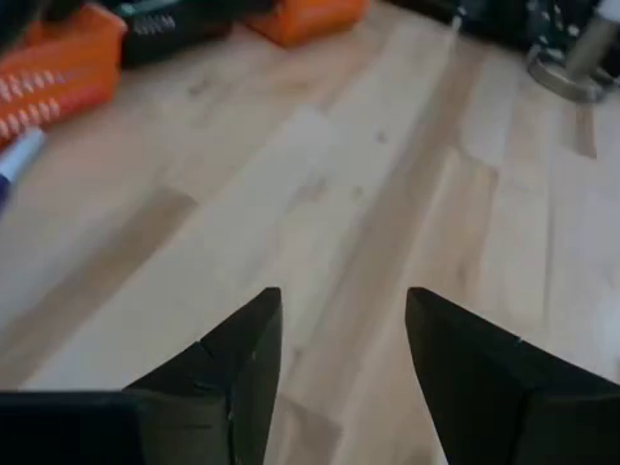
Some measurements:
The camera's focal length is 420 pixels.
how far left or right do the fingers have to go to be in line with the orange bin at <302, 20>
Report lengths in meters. left by 0.019
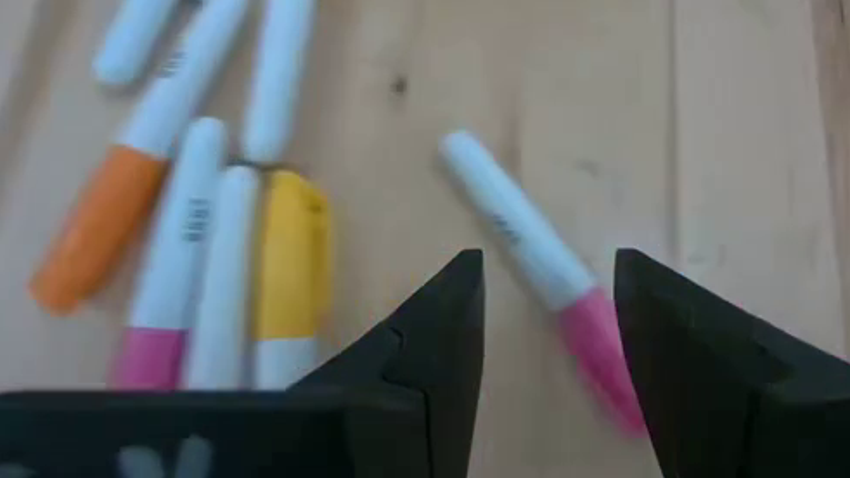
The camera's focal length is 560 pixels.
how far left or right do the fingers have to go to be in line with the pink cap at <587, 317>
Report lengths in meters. right by 0.011
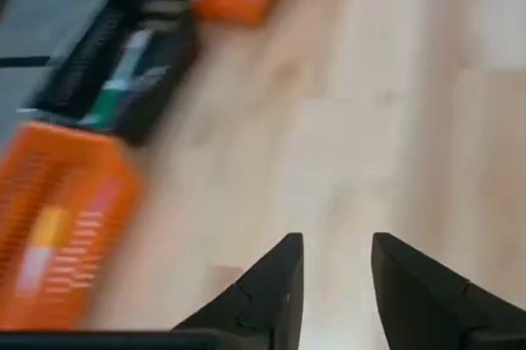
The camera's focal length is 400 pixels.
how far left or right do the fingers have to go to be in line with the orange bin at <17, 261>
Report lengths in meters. left by 0.257
